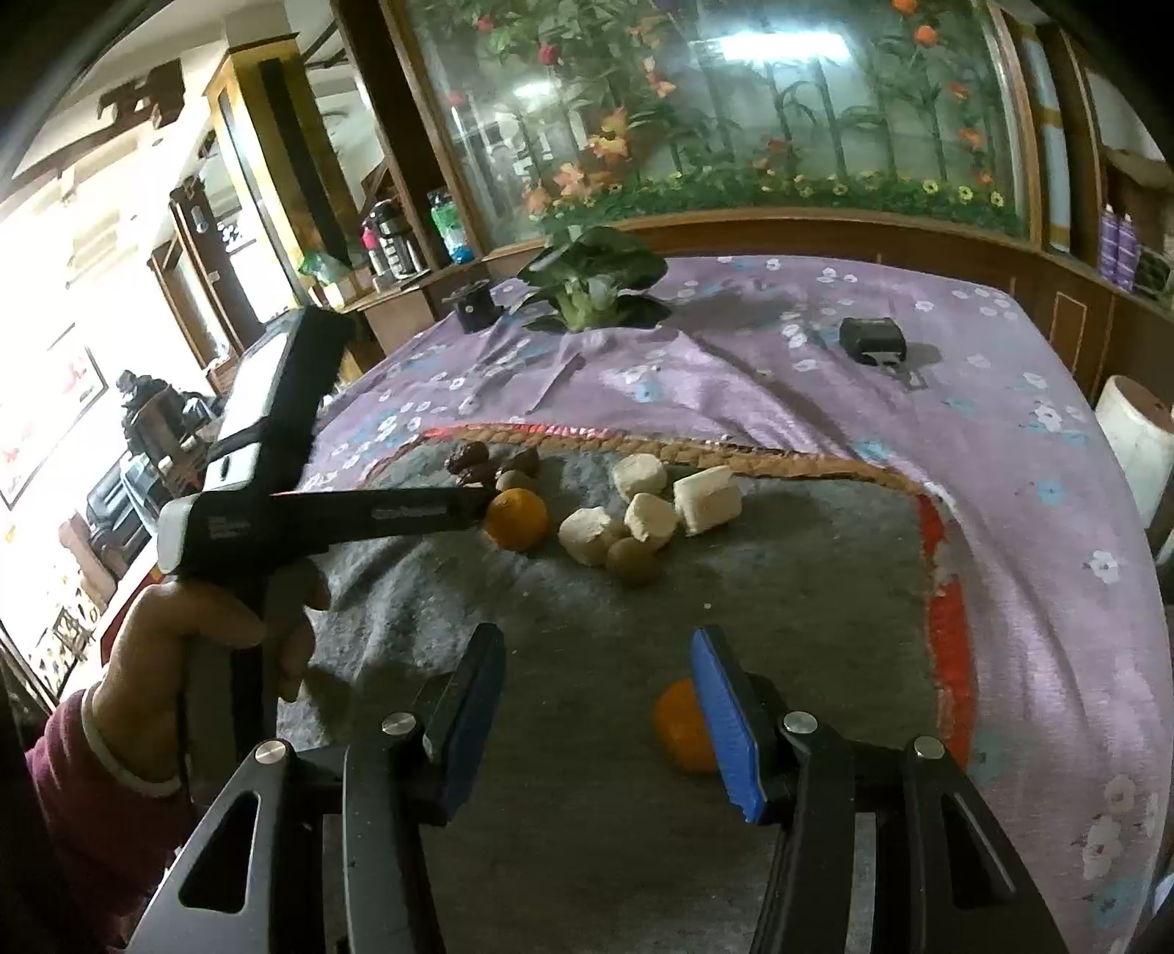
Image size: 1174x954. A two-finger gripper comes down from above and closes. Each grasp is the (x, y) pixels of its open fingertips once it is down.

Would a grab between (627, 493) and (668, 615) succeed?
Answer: No

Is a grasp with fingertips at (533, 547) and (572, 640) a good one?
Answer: No

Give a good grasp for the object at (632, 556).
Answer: [[669, 483], [733, 558]]

